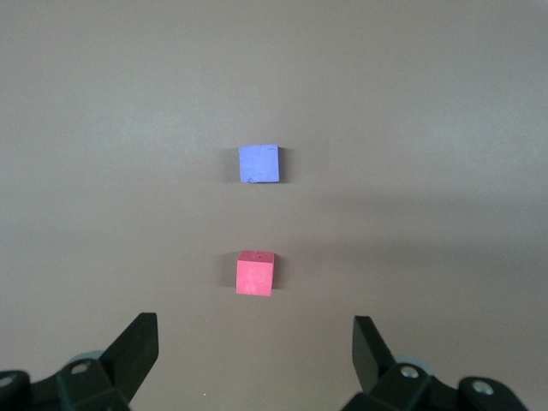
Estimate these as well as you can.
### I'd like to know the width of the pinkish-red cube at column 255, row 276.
0.062 m wide.

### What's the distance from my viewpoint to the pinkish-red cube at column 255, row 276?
It's roughly 0.556 m from the lens.

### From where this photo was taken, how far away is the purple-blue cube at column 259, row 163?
About 0.530 m from the camera.

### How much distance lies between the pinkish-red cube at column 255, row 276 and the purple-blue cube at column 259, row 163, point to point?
0.186 m or so.

